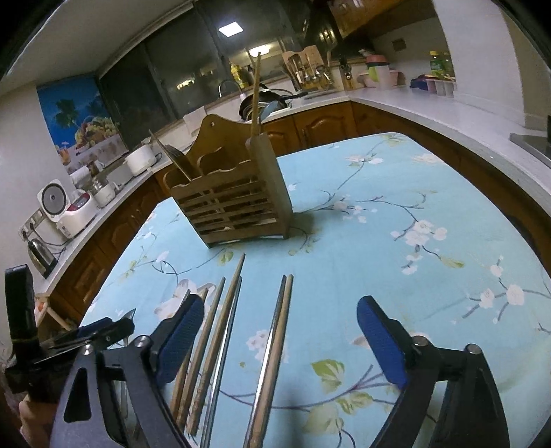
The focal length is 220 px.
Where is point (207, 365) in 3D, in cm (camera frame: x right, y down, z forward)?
(-6.5, 13.2, 16.4)

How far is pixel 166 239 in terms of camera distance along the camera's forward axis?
0.415 m

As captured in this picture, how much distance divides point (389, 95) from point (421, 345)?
1.059m

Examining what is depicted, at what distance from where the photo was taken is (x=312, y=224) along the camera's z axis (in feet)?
0.925

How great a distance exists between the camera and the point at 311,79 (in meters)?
1.375

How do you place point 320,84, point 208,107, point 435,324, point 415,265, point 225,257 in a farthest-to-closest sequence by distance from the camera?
point 208,107 > point 320,84 > point 225,257 > point 415,265 > point 435,324

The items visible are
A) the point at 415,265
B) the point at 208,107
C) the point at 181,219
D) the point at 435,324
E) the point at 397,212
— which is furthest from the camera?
the point at 208,107

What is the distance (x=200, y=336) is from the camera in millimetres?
199

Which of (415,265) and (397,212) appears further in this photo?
(397,212)

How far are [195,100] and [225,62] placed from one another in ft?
1.678

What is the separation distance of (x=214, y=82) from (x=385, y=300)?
2349 millimetres

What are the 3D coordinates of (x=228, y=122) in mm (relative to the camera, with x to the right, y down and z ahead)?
(-63, -136, 260)

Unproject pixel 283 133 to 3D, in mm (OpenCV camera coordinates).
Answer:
(43, -528, 1177)

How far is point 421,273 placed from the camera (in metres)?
0.163

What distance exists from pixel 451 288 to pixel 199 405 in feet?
0.818

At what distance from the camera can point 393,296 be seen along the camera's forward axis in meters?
0.160

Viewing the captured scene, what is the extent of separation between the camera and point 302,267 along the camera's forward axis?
229mm

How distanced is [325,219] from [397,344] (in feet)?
0.732

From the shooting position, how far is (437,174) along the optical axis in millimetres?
272

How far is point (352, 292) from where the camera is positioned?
0.181 metres

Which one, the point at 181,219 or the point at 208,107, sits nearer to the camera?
the point at 181,219

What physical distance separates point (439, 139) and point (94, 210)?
5.691ft

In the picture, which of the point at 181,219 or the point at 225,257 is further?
the point at 181,219
